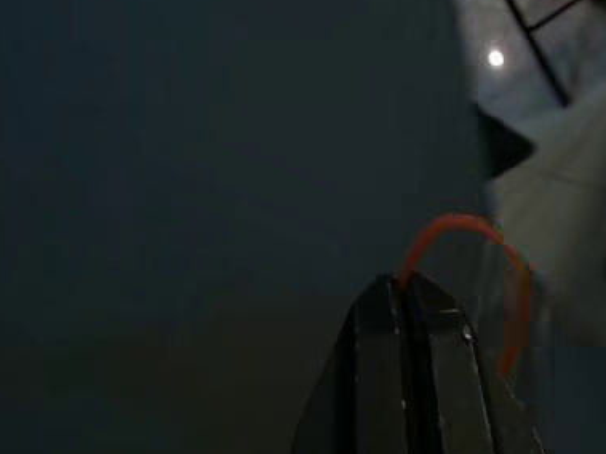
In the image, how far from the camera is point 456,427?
72 mm

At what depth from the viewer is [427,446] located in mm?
71

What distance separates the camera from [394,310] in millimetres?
93

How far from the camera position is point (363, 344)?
0.280 ft

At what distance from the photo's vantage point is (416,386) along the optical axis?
0.259 feet

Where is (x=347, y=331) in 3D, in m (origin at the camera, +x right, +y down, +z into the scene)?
(0.006, 0.015, 0.092)

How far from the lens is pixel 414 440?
0.238ft

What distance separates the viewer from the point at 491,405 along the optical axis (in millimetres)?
77

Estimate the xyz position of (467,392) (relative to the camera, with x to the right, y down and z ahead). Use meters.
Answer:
(0.020, 0.020, 0.078)

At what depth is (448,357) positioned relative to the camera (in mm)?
82

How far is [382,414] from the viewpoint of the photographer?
0.07m
